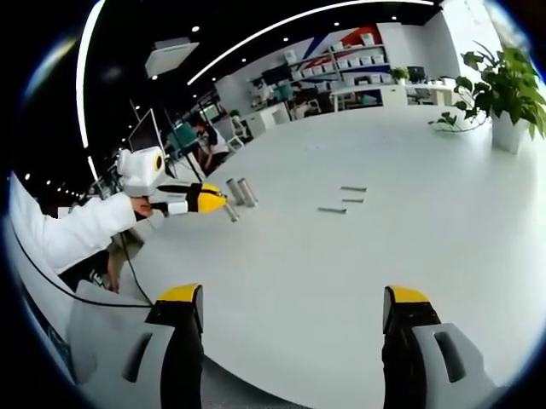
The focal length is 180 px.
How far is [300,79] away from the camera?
4.322 metres

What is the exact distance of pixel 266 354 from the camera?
0.149m

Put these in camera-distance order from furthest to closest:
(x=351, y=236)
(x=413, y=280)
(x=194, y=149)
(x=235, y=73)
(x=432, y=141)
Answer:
(x=235, y=73) > (x=194, y=149) > (x=432, y=141) > (x=351, y=236) > (x=413, y=280)

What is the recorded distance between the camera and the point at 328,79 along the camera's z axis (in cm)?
403.3

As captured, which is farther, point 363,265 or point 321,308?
point 363,265

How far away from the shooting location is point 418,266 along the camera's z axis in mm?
163

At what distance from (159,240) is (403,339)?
0.582 metres

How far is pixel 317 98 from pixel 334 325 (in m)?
4.874

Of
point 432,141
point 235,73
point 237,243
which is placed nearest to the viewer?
point 237,243

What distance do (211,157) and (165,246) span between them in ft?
6.975

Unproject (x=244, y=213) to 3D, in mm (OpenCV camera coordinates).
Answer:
(-86, 10, 390)

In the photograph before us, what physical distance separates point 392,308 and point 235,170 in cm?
64.9

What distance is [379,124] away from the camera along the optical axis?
56.6 centimetres

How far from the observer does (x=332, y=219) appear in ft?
0.926

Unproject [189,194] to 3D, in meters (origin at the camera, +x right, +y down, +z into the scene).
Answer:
(-0.150, -0.022, 0.263)

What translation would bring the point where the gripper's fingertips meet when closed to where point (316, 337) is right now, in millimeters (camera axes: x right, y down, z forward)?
(30, 72, 25)

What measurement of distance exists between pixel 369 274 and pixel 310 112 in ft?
14.918

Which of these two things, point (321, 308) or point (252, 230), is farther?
point (252, 230)

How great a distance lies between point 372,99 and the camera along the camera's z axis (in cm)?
370.4

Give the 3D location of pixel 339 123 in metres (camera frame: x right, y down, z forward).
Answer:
(0.251, -0.383, 0.721)

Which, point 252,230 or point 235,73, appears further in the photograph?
point 235,73

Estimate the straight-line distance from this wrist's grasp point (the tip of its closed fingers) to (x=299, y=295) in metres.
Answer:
0.087

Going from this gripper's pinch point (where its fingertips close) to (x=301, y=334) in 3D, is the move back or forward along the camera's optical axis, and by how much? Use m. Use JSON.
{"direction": "forward", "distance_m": 0.034}

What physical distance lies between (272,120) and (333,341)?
382.1cm

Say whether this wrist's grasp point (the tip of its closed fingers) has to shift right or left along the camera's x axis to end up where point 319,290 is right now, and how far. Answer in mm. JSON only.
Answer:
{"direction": "right", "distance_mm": 38}

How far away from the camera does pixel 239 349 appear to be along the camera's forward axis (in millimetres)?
160

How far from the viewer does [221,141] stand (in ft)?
7.635
